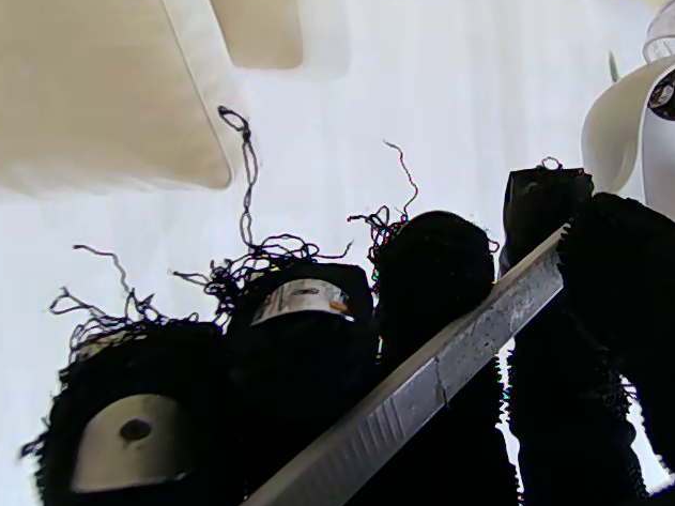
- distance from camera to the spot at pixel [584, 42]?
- 71.3 centimetres
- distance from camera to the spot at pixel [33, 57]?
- 40.9 centimetres
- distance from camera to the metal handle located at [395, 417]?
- 7.3 centimetres
